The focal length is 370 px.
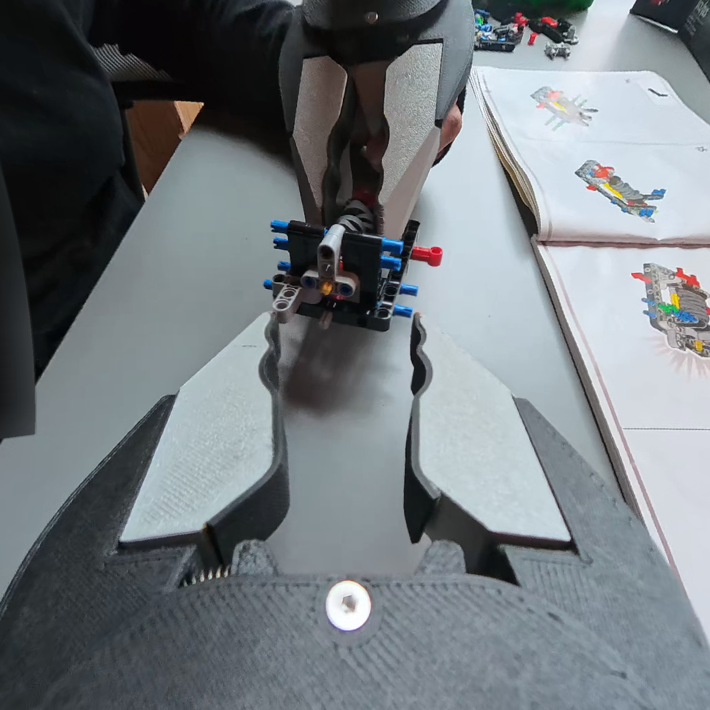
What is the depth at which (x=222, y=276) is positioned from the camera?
0.23 metres

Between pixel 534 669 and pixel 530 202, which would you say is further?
pixel 530 202

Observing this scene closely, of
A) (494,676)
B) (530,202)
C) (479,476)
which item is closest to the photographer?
(494,676)

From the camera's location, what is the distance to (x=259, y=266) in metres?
0.24

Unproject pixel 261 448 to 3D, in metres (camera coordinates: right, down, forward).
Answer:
(-0.020, 0.020, 0.078)

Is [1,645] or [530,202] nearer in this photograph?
[1,645]

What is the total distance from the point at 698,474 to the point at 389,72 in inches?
9.23

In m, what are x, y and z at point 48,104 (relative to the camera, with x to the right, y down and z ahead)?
(-0.179, -0.146, 0.209)

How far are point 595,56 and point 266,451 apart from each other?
1.836ft

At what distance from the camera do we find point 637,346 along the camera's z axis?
21.1 cm

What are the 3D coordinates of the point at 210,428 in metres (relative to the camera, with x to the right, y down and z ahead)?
(-0.033, 0.016, 0.082)

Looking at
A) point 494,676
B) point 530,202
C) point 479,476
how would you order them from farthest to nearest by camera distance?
1. point 530,202
2. point 479,476
3. point 494,676

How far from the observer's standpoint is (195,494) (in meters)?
0.07

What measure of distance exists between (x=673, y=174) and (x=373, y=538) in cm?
34.8

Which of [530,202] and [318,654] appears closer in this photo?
[318,654]

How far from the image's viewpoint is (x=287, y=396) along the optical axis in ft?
0.63

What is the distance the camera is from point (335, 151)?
0.18 meters

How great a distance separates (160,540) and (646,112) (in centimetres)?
49.0

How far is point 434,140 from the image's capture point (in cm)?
16.6

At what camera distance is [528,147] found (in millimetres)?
307

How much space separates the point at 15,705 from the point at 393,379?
169mm

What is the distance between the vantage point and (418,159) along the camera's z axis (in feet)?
0.54

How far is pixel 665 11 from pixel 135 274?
2.187 feet
